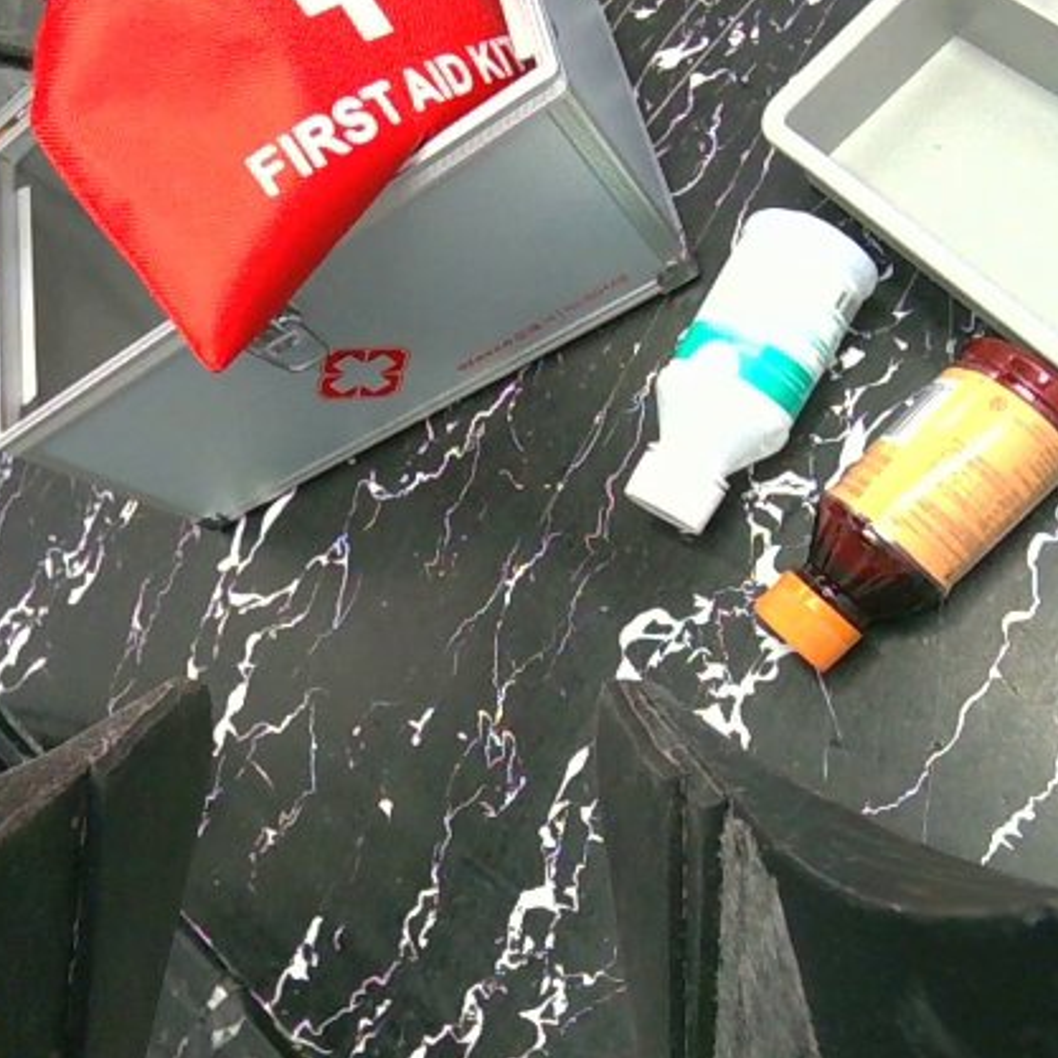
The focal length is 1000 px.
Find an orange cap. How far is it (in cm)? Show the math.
Location: (795, 612)
Opposite edges: (770, 589), (841, 654)
Size in the image = √((841 − 770)² + (654 − 589)²) = 96 px
Actual size ≈ 2.7 cm
Depth = focal length × actual size ÷ size in the image = 1000 × 2.7 ÷ 96 = 28.1 cm
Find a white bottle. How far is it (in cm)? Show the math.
Location: (790, 293)
Opposite edges: (660, 515), (827, 225)
Size in the image = √((827 − 660)² + (515 − 225)²) = 335 px
Actual size ≈ 10.1 cm
Depth = focal length × actual size ÷ size in the image = 1000 × 10.1 ÷ 335 = 30.1 cm
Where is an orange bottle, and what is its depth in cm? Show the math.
Location: (988, 440)
Opposite edges: (787, 641), (1057, 370)
Size in the image = √((1057 − 787)² + (641 − 370)²) = 383 px
Actual size ≈ 9.9 cm
Depth = focal length × actual size ÷ size in the image = 1000 × 9.9 ÷ 383 = 25.8 cm
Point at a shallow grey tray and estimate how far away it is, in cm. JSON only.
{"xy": [1044, 128], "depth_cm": 31.1}
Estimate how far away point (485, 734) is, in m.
0.371
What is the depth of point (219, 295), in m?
0.272
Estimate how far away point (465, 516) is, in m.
0.400
